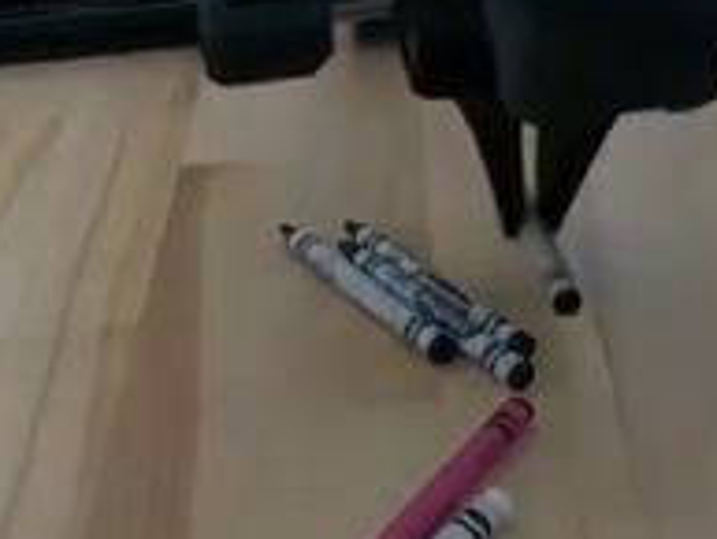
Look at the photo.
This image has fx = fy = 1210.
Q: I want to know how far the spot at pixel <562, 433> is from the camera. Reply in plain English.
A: The depth is 12.7 in.
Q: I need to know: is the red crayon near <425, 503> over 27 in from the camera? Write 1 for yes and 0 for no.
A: 0
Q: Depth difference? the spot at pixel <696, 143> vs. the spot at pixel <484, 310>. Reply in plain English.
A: 3.5 in farther.
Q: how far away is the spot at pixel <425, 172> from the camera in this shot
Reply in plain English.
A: Looks like 17.6 in.
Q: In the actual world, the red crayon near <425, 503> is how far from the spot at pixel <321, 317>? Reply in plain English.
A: My estimate is 3.8 in.
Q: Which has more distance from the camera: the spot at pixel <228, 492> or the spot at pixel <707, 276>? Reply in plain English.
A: I think the spot at pixel <707, 276>.
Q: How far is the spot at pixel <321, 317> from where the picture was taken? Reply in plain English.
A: The depth is 14.8 in.
